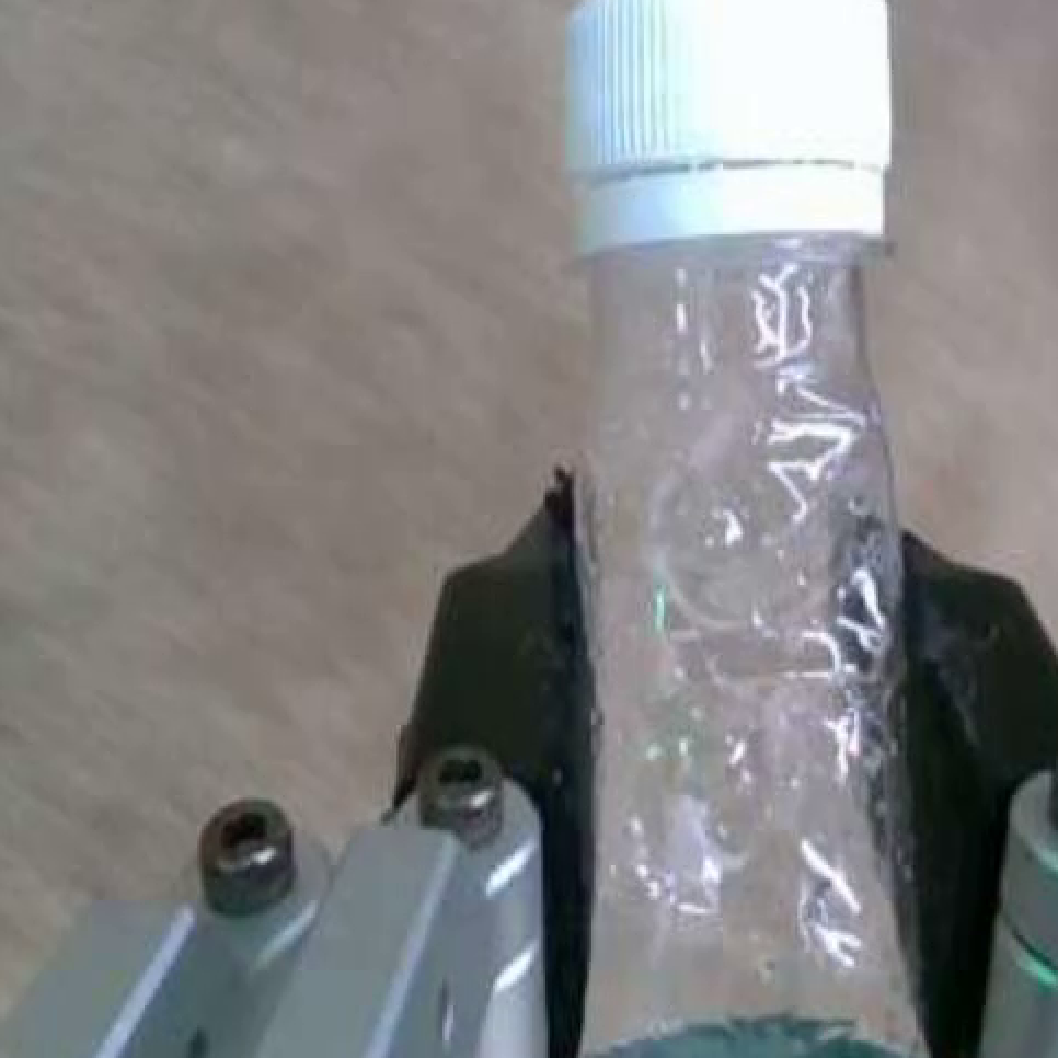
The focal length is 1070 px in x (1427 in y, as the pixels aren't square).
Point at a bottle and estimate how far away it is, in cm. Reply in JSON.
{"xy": [723, 82], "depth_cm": 9.9}
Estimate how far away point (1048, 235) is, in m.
0.34
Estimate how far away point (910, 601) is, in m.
0.11
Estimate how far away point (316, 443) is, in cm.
21.0
